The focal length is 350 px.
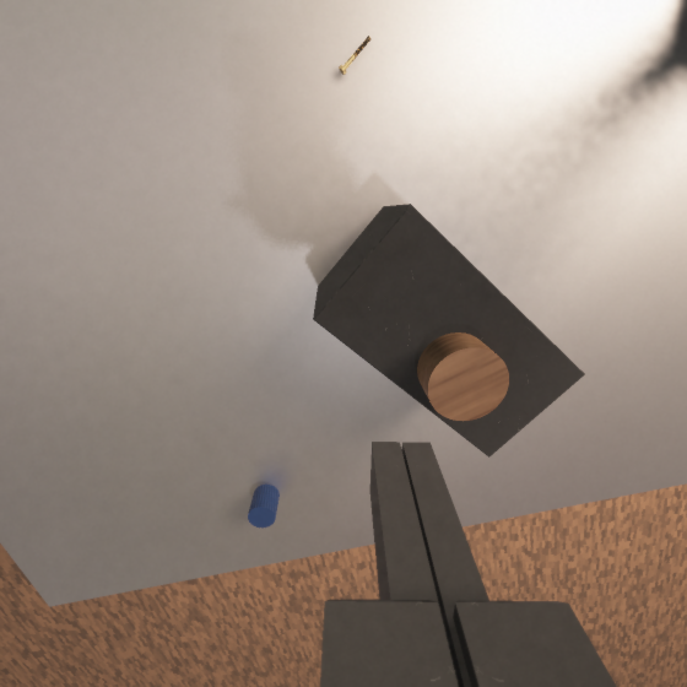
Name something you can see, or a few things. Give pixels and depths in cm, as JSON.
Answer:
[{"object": "cylinder", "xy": [463, 377], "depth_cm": 18.7}, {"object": "bolt", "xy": [353, 55], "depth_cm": 23.3}, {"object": "cap", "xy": [264, 506], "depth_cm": 33.1}, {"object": "box", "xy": [428, 306], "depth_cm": 19.7}]

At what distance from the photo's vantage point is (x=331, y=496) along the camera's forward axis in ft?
1.20

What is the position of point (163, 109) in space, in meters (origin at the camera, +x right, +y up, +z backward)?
(-0.123, 0.160, -0.243)

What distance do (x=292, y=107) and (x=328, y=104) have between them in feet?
0.08

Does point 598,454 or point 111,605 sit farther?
point 111,605

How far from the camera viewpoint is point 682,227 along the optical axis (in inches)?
11.20

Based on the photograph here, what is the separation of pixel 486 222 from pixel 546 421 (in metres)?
0.20

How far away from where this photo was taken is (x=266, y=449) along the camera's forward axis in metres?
0.34

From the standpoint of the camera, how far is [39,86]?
235 mm

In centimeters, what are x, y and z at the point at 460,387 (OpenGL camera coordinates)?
(6.3, -2.3, -18.9)

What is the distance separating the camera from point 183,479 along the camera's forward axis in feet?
1.15

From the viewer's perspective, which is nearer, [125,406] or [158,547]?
[125,406]

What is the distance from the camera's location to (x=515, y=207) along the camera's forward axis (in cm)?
27.4

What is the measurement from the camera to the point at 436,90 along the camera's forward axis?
9.64 inches

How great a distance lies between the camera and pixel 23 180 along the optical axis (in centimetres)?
25.4

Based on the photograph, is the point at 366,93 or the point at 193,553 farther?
the point at 193,553

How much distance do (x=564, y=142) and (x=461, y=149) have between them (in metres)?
0.08
